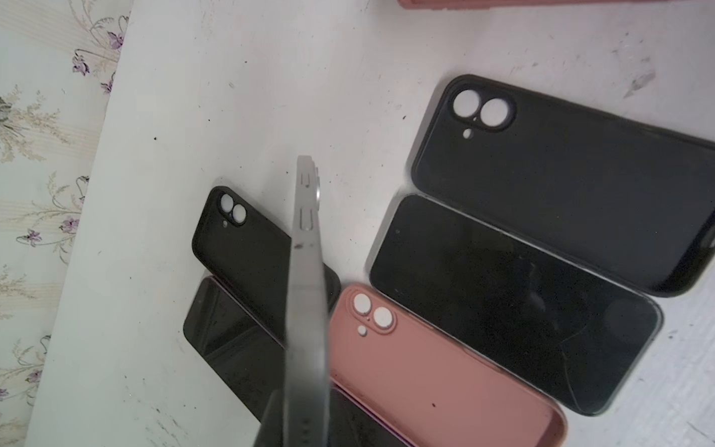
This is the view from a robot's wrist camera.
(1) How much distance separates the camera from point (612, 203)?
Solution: 207 mm
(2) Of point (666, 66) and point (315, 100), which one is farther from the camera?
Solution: point (315, 100)
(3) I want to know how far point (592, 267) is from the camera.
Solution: 209 mm
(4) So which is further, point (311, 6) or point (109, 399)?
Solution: point (109, 399)
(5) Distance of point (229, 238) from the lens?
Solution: 302 mm
